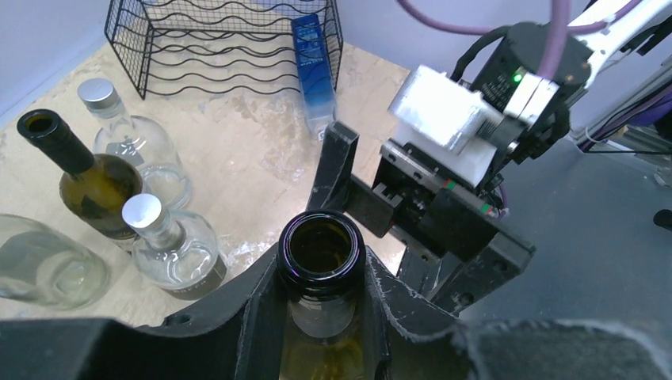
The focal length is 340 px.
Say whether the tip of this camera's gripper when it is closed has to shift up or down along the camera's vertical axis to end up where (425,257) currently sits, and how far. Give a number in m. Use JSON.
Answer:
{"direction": "down", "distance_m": 0.027}

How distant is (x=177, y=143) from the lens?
605 millimetres

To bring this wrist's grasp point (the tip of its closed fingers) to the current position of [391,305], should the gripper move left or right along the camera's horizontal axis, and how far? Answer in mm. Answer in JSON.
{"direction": "right", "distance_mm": 20}

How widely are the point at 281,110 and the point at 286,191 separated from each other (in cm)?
18.1

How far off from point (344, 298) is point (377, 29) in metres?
0.787

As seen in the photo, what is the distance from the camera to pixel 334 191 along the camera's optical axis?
0.777 ft

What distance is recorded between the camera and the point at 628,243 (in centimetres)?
65.3

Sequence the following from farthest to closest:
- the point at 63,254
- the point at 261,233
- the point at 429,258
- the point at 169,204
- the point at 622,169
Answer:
the point at 622,169
the point at 261,233
the point at 169,204
the point at 63,254
the point at 429,258

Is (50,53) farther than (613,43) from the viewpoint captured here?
Yes

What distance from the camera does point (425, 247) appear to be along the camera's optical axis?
0.262m

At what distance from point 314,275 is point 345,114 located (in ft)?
2.040

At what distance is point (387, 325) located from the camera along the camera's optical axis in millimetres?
33

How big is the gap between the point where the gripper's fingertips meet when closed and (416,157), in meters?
0.098

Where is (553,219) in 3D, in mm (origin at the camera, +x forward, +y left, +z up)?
(652, -410, -52)

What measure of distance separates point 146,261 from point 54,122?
0.537 ft

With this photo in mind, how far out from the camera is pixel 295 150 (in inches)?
25.14

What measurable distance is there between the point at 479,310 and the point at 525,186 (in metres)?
0.282

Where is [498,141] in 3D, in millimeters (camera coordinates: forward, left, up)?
(157, -73, 24)

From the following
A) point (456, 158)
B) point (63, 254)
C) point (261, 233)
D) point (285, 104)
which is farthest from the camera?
point (285, 104)

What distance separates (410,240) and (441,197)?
0.244 ft

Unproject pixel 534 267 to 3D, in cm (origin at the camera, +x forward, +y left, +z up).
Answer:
(60.0, -34.2, -13.2)

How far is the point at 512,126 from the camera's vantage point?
156mm

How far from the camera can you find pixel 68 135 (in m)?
0.282

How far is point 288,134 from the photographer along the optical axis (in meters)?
0.652

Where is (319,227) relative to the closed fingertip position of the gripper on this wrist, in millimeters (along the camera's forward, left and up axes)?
(-29, 0, 12)

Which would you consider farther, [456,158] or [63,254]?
[63,254]
